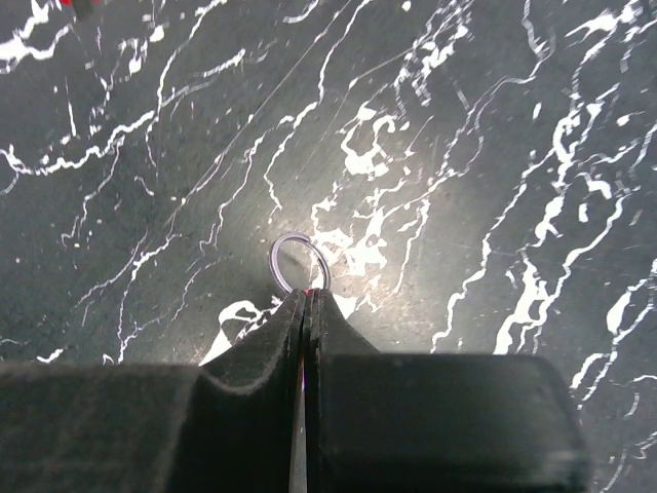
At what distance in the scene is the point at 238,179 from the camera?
223 millimetres

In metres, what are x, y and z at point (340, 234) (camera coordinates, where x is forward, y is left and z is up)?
(0.227, -0.006, 0.009)

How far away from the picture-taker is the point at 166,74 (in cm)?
22.3

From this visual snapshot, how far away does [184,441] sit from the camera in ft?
0.114

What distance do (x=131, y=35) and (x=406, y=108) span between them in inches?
6.29

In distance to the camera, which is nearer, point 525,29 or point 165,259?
point 165,259

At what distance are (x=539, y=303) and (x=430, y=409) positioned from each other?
0.784 feet

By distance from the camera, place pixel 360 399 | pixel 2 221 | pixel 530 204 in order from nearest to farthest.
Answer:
pixel 360 399 → pixel 2 221 → pixel 530 204

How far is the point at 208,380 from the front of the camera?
4.1 cm

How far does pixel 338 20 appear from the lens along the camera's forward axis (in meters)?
0.237

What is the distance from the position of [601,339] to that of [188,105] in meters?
0.278

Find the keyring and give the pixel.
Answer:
[273, 257]

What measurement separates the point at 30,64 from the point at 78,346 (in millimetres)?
153

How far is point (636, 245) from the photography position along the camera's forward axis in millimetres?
250

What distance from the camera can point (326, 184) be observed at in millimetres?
229

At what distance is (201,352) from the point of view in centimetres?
21.4

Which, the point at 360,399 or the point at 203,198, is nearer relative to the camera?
the point at 360,399

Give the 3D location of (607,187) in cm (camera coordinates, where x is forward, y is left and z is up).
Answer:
(25.0, -17.4, 3.9)
